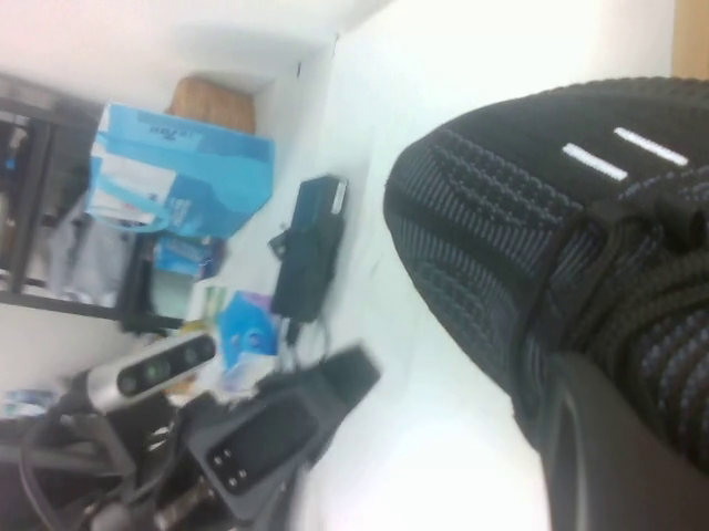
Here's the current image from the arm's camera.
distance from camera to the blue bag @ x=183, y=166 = 119 cm.
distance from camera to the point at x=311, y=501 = 84 cm.
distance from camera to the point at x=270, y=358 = 97 cm.
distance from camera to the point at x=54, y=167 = 189 cm.
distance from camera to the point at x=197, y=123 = 124 cm.
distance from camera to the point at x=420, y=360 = 70 cm.
